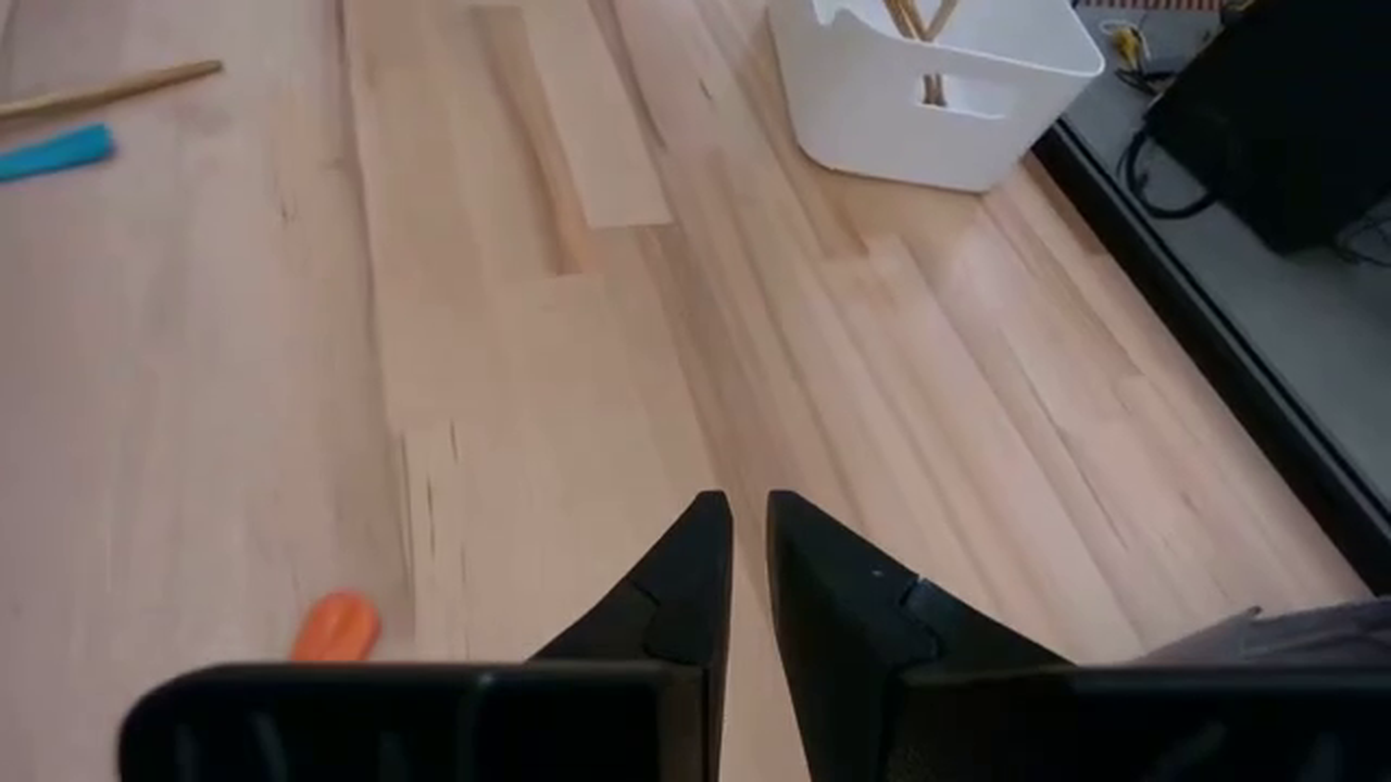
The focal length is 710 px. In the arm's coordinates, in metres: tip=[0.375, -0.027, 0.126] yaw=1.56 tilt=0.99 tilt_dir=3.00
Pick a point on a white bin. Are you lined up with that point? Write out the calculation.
White bin: at (916, 148)
Where the gripper would land, going straight down: (636, 703)
Error right in the picture: about 0.129 m
Error up in the picture: about 0.270 m
Picture right, in the arm's axes = (cos(yaw), sin(yaw)) = (cos(1.56), sin(1.56)) = (0.011, 1.000)
Picture up, in the arm's axes = (-sin(yaw), cos(yaw)) = (-1.000, 0.011)
Move = error right * picture right + error up * picture up = 0.129 * (0.011, 1.000) + 0.270 * (-1.000, 0.011) = (-0.269, 0.132) m
New position = tip + move = (0.375, -0.027) + (-0.269, 0.132) = (0.106, 0.105) m
Distance to move = sqrt((-0.269)^2 + 0.132^2) = 0.300 m
Lined up (within 0.02 m)? 0.300 >= 0.02, so no
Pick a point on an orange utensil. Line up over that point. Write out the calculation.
Orange utensil: at (340, 628)
Where the gripper would land, going straight down: (636, 703)
Error right in the picture: about -0.090 m
Error up in the picture: about 0.015 m
Picture right, in the arm's axes = (cos(yaw), sin(yaw)) = (cos(1.56), sin(1.56)) = (0.011, 1.000)
Picture up, in the arm's axes = (-sin(yaw), cos(yaw)) = (-1.000, 0.011)
Move = error right * picture right + error up * picture up = -0.090 * (0.011, 1.000) + 0.015 * (-1.000, 0.011) = (-0.016, -0.090) m
New position = tip + move = (0.375, -0.027) + (-0.016, -0.090) = (0.359, -0.117) m
Distance to move = sqrt((-0.016)^2 + (-0.090)^2) = 0.091 m
Lined up already (within 0.02 m)? 0.091 >= 0.02, so no
